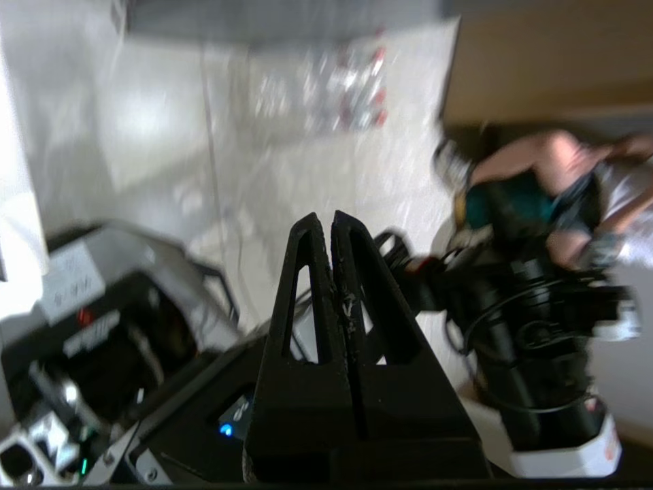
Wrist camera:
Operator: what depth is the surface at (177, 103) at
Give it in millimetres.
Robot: 1068 mm.
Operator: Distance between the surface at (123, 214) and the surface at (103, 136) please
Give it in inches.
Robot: 7.2 in.
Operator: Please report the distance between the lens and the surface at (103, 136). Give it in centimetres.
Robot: 95.1 cm.
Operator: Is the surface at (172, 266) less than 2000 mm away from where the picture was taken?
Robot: Yes.
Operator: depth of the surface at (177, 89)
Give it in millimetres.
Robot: 1062 mm.
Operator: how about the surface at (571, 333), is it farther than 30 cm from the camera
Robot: Yes.
